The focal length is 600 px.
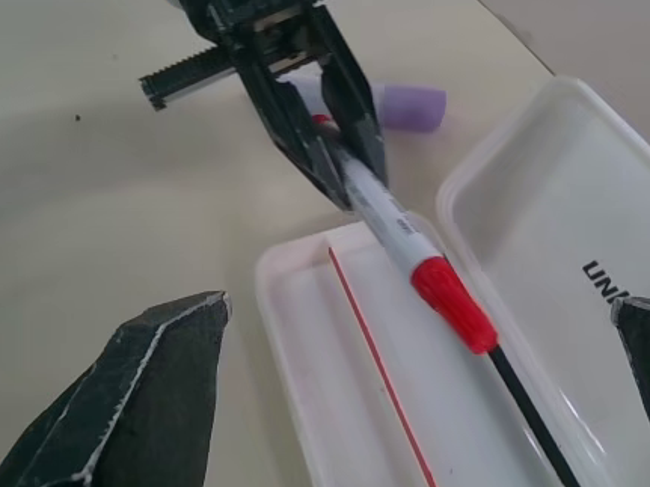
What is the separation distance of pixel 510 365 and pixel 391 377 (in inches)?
1.88

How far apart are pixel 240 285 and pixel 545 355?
138 mm

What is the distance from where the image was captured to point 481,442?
0.718 feet

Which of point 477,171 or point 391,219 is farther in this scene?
point 477,171

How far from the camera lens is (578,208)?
22.7 cm

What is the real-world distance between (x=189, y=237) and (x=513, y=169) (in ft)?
0.52

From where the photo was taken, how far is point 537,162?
24.6 cm

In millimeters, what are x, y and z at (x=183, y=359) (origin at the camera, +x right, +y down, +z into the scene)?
(-19, 16, 82)

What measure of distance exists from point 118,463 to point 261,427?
0.589 feet

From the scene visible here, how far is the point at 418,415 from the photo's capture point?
0.23m

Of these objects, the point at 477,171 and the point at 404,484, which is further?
the point at 477,171

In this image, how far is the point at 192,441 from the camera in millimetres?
84

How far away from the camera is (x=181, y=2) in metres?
0.25

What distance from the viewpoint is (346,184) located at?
231 millimetres

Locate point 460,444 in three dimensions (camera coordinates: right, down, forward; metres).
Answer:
(0.051, 0.076, 0.220)

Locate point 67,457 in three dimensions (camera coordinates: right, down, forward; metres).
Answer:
(-0.025, 0.021, 0.060)

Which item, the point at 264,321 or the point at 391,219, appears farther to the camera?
the point at 264,321

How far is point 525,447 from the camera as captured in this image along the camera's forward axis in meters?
0.22

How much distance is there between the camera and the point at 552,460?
0.20 m

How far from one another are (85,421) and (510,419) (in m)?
0.19

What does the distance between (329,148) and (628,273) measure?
0.12m
